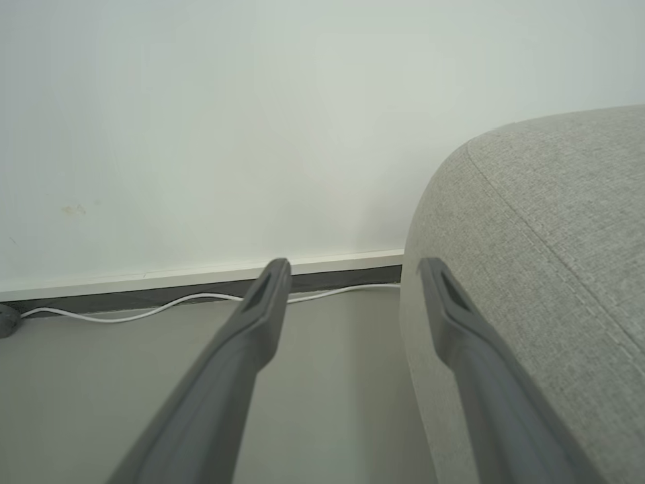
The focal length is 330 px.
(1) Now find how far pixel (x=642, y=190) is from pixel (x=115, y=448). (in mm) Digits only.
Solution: 528
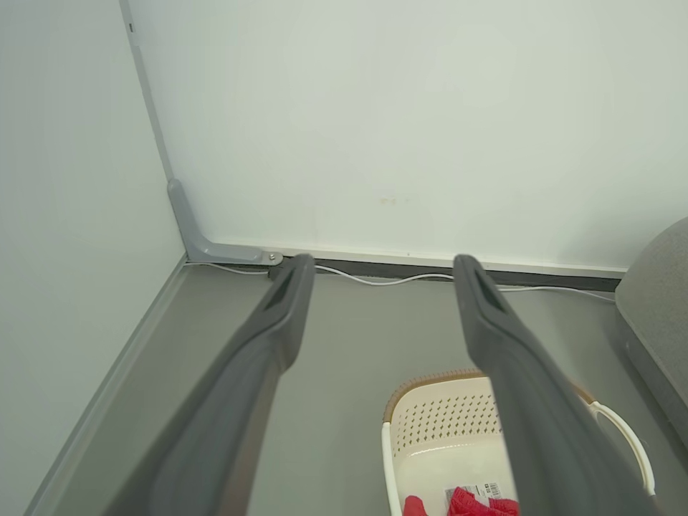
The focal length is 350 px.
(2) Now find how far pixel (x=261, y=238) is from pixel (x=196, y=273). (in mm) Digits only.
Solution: 157
